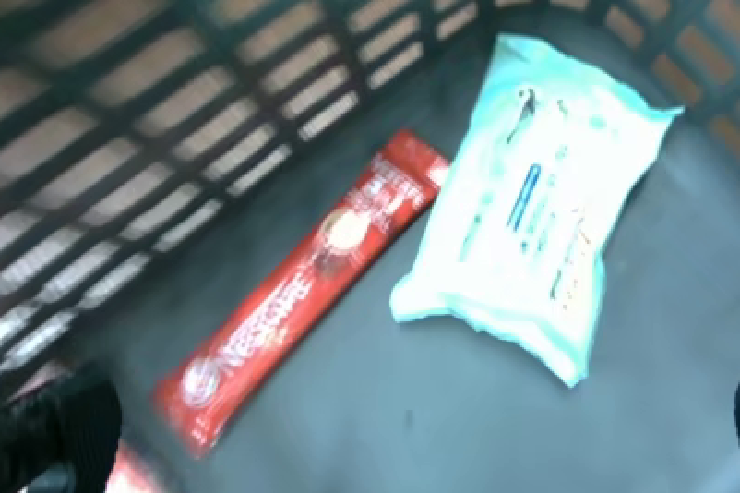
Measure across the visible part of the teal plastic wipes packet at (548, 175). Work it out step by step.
True size ~ 12.3 cm
Endpoints: (489, 333), (590, 67)
Size in pixels = sqrt((590 - 489)**2 + (333 - 67)**2) = 285 px
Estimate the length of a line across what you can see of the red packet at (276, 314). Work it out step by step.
True size ~ 16.1 cm
Endpoints: (174, 428), (427, 146)
Size in pixels = sqrt((427 - 174)**2 + (428 - 146)**2) = 379 px
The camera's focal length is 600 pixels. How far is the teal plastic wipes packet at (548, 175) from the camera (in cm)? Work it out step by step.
Distance = focal length * true size / size in pixels = 600 * 12.3 / 285 = 25.9 cm
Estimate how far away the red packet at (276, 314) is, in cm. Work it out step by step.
Distance = focal length * true size / size in pixels = 600 * 16.1 / 379 = 25.5 cm
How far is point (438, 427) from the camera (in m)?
0.25
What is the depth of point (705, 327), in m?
0.26
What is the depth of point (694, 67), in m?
0.25
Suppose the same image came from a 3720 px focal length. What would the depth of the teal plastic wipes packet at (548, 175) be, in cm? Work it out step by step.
Distance = focal length * true size / size in pixels = 3720 * 12.3 / 285 = 160.5 cm
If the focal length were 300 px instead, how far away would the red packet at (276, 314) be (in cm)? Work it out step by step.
Distance = focal length * true size / size in pixels = 300 * 16.1 / 379 = 12.7 cm
